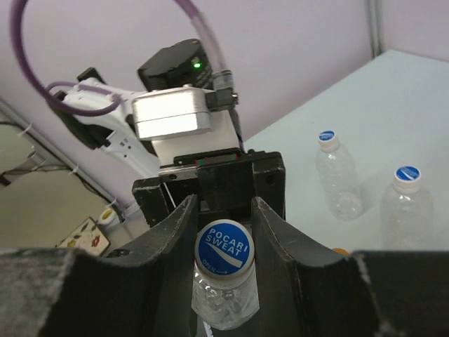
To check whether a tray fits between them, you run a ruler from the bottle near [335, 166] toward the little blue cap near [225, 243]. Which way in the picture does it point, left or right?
left
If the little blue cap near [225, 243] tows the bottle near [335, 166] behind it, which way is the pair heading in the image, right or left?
left
